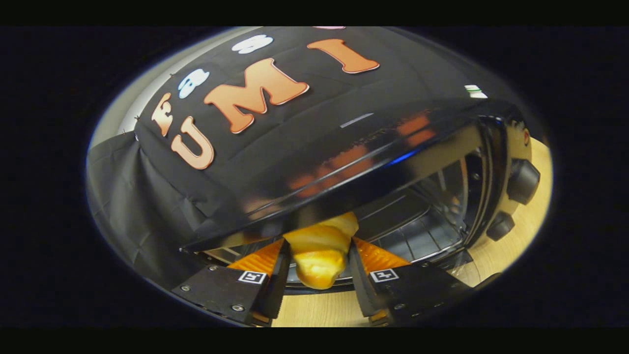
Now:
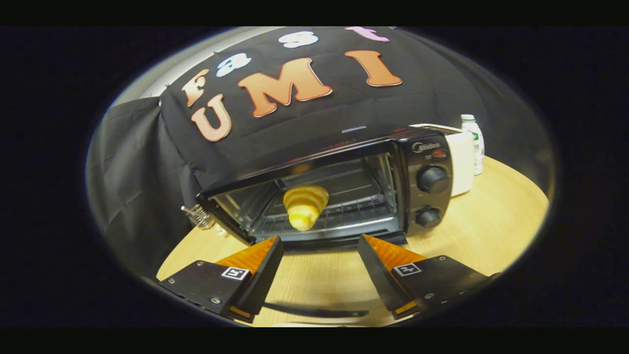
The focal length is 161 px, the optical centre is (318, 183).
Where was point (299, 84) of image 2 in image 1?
[270, 87]
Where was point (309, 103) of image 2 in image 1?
[288, 105]
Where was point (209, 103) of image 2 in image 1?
[182, 128]
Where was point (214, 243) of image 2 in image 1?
hidden
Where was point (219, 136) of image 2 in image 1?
[205, 162]
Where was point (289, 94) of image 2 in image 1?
[262, 100]
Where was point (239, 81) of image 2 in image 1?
[204, 98]
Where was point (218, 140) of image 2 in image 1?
[206, 167]
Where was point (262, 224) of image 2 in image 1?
hidden
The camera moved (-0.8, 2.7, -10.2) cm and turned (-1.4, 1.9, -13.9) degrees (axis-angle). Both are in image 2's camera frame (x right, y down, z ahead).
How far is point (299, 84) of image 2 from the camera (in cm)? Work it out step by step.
Match in image 1: (270, 87)
Lens distortion: too large to triangulate
Depth by eye ≈ 71.0 cm
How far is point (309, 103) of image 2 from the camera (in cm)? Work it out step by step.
Match in image 1: (288, 105)
Lens distortion: too large to triangulate
Depth by eye ≈ 77.3 cm
